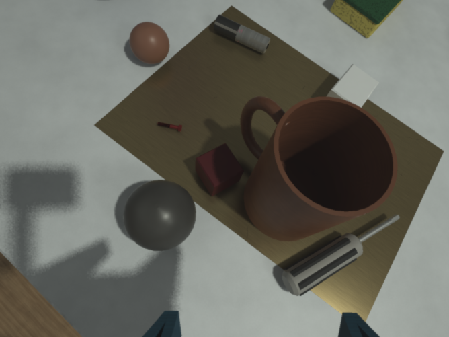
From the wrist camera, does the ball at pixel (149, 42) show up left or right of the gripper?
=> Left
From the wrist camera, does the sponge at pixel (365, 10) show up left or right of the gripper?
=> Right
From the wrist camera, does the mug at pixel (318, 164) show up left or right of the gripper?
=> Right
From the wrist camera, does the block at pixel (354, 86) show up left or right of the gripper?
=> Right
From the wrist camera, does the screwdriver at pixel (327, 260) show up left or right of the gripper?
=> Right
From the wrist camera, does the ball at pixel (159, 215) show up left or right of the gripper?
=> Left
